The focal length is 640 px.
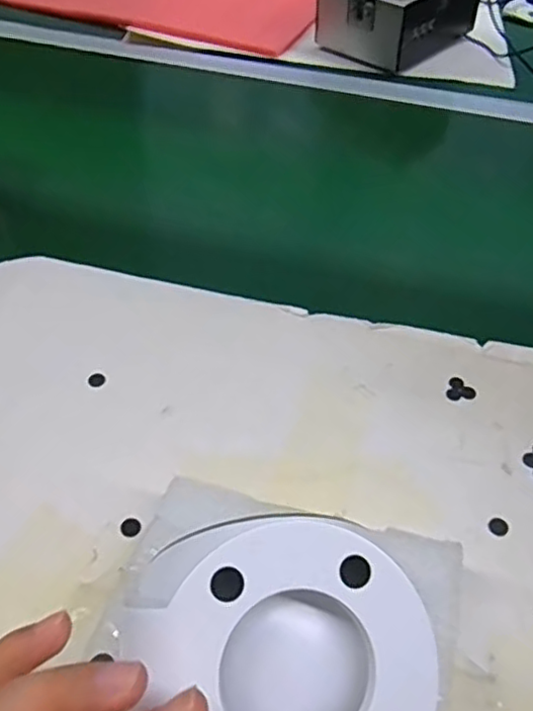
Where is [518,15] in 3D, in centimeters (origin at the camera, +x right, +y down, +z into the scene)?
(36.5, -49.2, 90.1)

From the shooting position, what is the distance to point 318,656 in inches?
8.38

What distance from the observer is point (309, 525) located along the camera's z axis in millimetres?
205

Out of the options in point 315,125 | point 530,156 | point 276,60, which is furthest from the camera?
point 315,125

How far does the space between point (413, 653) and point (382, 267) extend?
49.84 inches

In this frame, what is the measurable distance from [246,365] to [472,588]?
19.2 cm

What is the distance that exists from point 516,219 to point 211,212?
2.099 ft

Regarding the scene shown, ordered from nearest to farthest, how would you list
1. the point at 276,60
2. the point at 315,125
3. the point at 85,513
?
the point at 85,513 < the point at 276,60 < the point at 315,125

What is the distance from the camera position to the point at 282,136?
1344mm

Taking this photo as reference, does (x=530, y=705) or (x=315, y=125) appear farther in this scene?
(x=315, y=125)

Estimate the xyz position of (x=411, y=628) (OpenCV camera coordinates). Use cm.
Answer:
(4.5, 8.5, 20.2)

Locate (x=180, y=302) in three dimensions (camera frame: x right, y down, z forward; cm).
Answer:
(-6.1, -3.7, 45.8)

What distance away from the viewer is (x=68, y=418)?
40.2cm

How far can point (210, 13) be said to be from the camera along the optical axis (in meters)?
0.86

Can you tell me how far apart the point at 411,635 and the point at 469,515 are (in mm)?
170

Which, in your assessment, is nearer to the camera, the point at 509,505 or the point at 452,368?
the point at 509,505

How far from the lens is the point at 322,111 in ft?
4.31

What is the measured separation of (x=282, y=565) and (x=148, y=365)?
24.3 cm

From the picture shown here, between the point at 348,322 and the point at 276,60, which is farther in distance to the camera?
the point at 276,60

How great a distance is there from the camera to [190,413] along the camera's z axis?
40.2 cm

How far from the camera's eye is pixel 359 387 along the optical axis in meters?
0.42

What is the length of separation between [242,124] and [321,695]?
124.2 cm

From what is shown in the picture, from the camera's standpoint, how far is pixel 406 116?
1.26m
